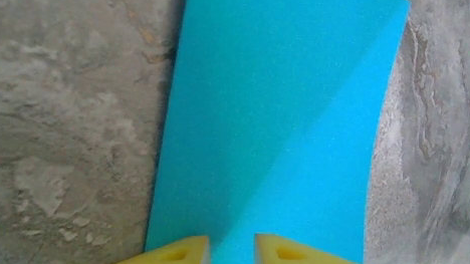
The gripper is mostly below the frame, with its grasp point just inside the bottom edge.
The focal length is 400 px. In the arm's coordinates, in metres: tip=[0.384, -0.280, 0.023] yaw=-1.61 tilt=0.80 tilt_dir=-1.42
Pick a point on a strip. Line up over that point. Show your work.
Strip: pixel (279, 117)
Going straight down, the gripper lands at: (215, 247)
Gap right in the image ≈ 0.022 m
Gap up in the image ≈ 0.029 m
Image right, in the arm's axes = (cos(yaw), sin(yaw)) = (cos(-1.61), sin(-1.61)) = (-0.039, -0.999)
Image up, in the arm's axes = (-sin(yaw), cos(yaw)) = (0.999, -0.039)
Move = gap right · image right + gap up · image up = 0.022 · (-0.039, -0.999) + 0.029 · (0.999, -0.039) = (0.028, -0.023) m
Goal = tip + move = (0.384, -0.280) + (0.028, -0.023) = (0.412, -0.303) m
Length of the move = √(0.028² + (-0.023)²) = 0.036 m
Already lined up (within 0.02 m)? 0.036 ≥ 0.02, so no
